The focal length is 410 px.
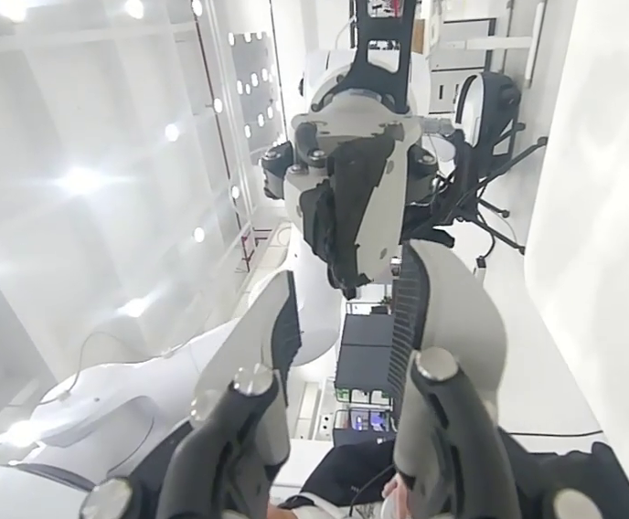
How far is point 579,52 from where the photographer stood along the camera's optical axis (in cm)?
39.5

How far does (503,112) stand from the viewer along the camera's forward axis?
8.268 feet

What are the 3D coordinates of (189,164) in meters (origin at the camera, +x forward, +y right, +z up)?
(6.652, -1.950, 1.500)

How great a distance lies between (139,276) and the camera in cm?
574.5

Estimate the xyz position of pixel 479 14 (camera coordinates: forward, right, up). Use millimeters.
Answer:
(3517, 1450, 2128)

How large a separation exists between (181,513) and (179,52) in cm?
742.1

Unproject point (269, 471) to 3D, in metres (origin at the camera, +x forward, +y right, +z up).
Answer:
(0.088, -0.010, -0.046)

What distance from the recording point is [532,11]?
92.47 inches

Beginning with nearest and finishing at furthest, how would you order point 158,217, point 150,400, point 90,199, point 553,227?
1. point 553,227
2. point 150,400
3. point 90,199
4. point 158,217

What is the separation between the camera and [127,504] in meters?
0.07

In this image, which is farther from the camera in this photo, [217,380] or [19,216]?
[19,216]

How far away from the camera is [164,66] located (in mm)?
6136

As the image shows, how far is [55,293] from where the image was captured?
4.78 m

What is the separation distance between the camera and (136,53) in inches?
224.15

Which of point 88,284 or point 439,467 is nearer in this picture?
point 439,467

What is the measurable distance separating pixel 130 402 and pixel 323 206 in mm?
492

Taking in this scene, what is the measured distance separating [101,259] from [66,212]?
69.5cm

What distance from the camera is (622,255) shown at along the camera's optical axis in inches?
12.01

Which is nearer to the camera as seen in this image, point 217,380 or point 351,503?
point 217,380

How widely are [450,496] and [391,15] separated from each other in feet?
0.80

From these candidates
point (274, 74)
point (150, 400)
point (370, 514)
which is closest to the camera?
point (150, 400)

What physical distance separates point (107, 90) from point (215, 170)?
2.15 m

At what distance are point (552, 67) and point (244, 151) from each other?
5.99m
